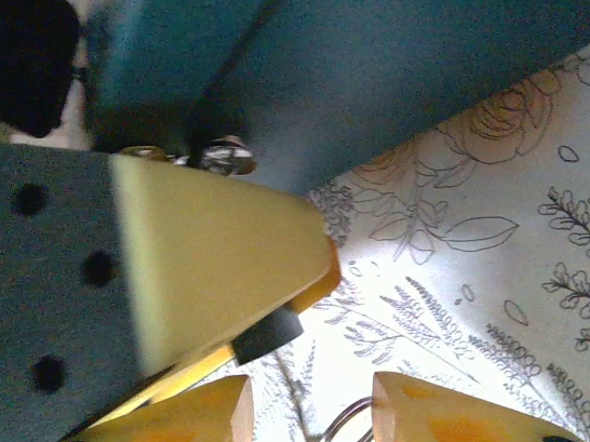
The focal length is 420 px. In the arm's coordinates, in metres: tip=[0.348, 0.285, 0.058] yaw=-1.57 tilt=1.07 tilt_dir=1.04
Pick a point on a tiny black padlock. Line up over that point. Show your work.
Tiny black padlock: at (268, 336)
Spot straight below the gripper: (312, 393)
Offset right in the picture ≈ 0.000 m
Offset up in the picture ≈ 0.014 m
Picture right, in the arm's axes = (cos(yaw), sin(yaw)) = (cos(-1.57), sin(-1.57)) = (0.001, -1.000)
Picture up, in the arm's axes = (-sin(yaw), cos(yaw)) = (1.000, 0.001)
Move = offset right × picture right + offset up × picture up = 0.000 × (0.001, -1.000) + 0.014 × (1.000, 0.001) = (0.014, 0.000) m
Goal = tip + move = (0.348, 0.285) + (0.014, 0.000) = (0.362, 0.285) m
Length of the move = √(0.014² + 0.000²) = 0.014 m
Lined up before the move (within 0.02 m)? 0.014 < 0.02, so yes
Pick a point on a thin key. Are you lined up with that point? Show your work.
Thin key: at (295, 390)
Spot straight below the gripper: (312, 393)
Offset right in the picture ≈ -0.081 m
Offset up in the picture ≈ -0.031 m
Picture right, in the arm's axes = (cos(yaw), sin(yaw)) = (cos(-1.57), sin(-1.57)) = (0.001, -1.000)
Picture up, in the arm's axes = (-sin(yaw), cos(yaw)) = (1.000, 0.001)
Move = offset right × picture right + offset up × picture up = -0.081 × (0.001, -1.000) + (-0.031) × (1.000, 0.001) = (-0.031, 0.081) m
Goal = tip + move = (0.348, 0.285) + (-0.031, 0.081) = (0.317, 0.366) m
Length of the move = √((-0.031)² + 0.081²) = 0.087 m
Lined up (within 0.02 m)? 0.087 ≥ 0.02, so no
